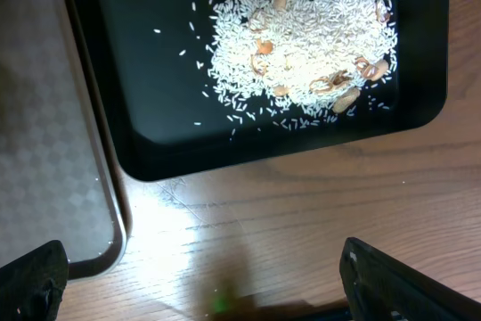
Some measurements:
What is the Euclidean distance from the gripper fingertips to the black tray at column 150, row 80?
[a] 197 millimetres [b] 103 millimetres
a
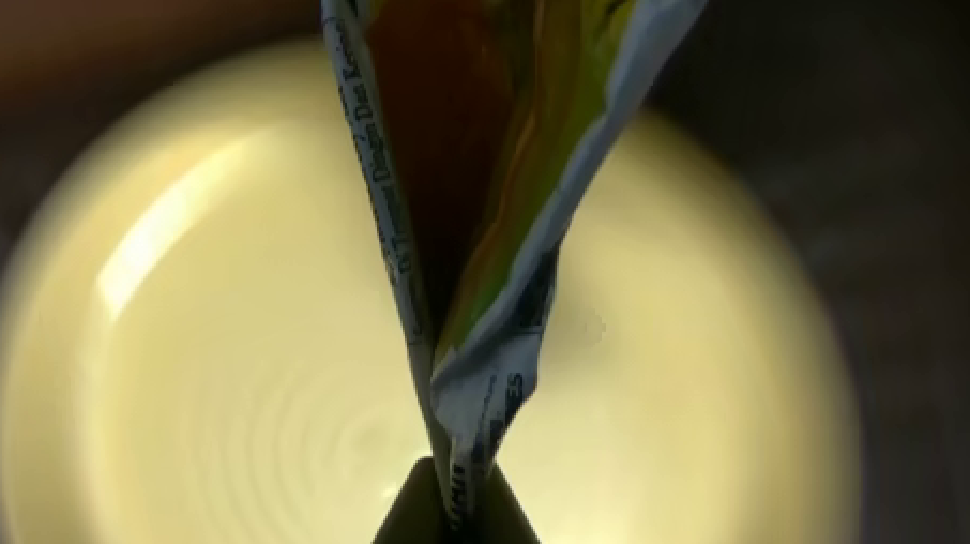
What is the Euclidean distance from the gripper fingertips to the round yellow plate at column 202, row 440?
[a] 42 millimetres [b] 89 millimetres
b
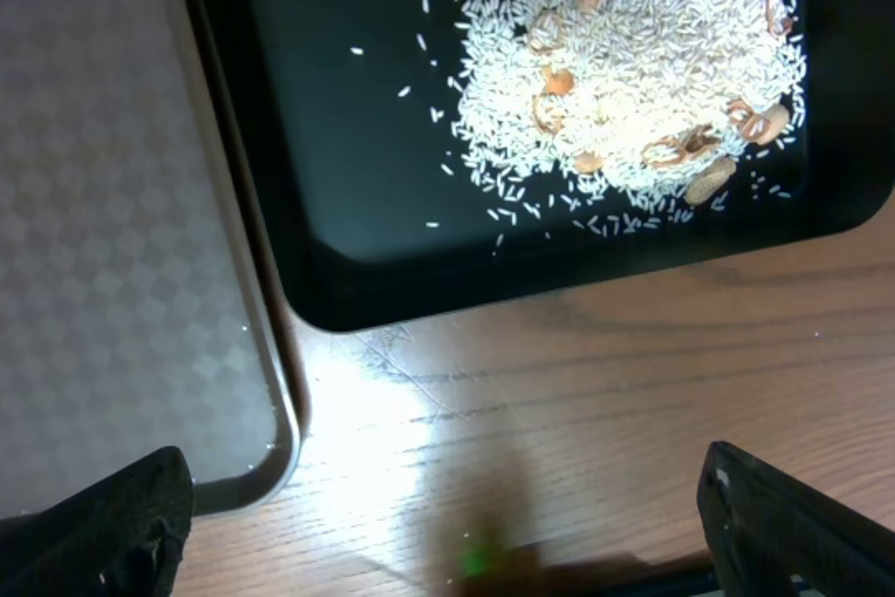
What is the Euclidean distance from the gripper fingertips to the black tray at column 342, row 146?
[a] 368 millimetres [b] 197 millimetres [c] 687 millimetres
b
